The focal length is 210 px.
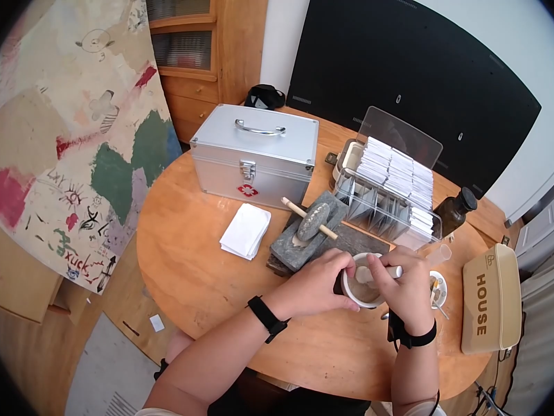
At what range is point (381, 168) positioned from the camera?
1.470 feet

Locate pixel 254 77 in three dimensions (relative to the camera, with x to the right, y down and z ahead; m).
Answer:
(-0.140, -0.782, 1.106)

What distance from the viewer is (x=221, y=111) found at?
1.353ft

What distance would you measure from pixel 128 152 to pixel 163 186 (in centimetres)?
67.2

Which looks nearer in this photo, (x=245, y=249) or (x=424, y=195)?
(x=245, y=249)

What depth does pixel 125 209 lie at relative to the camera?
0.989m

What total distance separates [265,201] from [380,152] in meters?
0.309

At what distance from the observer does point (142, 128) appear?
0.921 metres

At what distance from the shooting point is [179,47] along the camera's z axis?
2.641 ft

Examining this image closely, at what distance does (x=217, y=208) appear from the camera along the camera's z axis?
0.472m

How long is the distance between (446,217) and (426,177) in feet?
0.399

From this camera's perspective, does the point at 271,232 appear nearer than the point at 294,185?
No

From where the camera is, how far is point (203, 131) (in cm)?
37.5

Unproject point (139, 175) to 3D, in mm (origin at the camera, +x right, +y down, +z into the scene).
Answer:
(-795, -183, 1029)

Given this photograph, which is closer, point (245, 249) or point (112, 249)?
point (245, 249)

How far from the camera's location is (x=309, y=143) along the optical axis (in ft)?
1.258

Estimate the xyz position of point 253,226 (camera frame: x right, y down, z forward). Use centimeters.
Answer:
(-4.5, 3.4, 40.3)

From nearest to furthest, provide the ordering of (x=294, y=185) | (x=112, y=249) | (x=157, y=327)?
(x=294, y=185) < (x=157, y=327) < (x=112, y=249)

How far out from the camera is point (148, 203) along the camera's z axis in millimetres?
466

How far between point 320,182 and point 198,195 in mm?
314

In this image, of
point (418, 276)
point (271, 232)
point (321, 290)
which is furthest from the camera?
point (271, 232)

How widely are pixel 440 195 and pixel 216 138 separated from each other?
3.915ft

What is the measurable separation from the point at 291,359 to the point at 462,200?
0.502m
